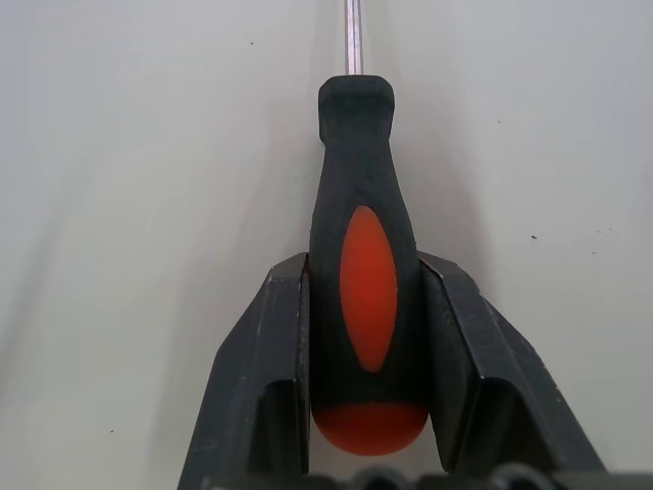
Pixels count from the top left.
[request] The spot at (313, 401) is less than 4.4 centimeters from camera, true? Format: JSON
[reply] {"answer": false}
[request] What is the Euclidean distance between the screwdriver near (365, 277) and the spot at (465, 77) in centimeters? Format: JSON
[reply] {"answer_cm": 8.7}
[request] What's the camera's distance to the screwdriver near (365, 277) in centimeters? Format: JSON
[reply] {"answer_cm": 7.6}
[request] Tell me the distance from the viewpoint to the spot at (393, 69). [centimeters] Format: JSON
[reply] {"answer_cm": 12.9}
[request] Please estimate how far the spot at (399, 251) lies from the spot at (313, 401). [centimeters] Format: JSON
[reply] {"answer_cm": 3.3}
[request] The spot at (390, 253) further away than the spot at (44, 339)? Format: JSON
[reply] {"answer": false}
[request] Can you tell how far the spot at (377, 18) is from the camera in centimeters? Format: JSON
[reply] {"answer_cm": 13.7}
